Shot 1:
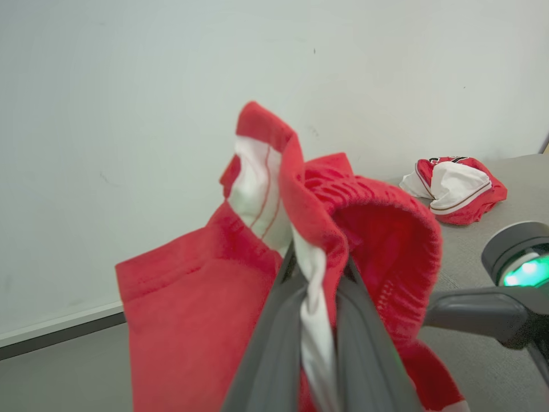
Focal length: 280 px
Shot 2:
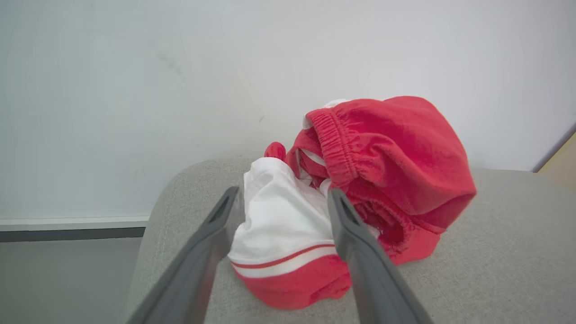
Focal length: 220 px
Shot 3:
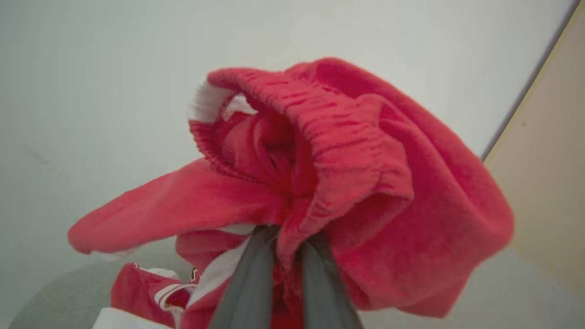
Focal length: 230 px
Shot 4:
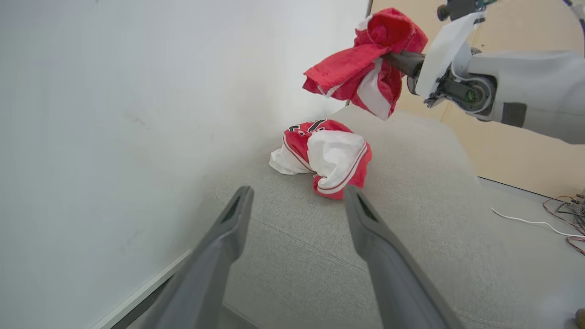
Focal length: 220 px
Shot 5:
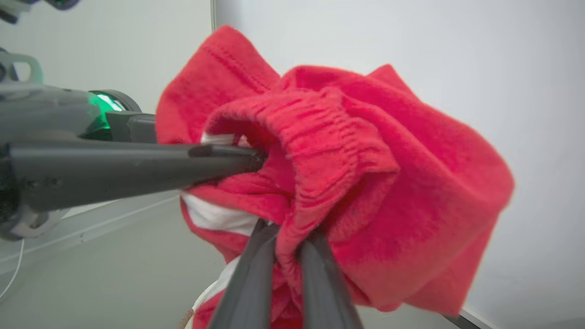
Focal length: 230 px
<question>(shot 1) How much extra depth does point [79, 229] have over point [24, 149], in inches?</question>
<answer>Around 3.7 inches</answer>
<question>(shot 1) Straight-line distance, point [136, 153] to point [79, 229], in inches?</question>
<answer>Around 7.3 inches</answer>
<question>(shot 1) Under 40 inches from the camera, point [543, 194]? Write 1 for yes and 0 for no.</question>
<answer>1</answer>
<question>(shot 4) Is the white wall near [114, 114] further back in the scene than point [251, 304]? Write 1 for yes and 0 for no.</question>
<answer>0</answer>
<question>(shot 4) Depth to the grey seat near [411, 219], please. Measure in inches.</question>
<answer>Around 14.1 inches</answer>
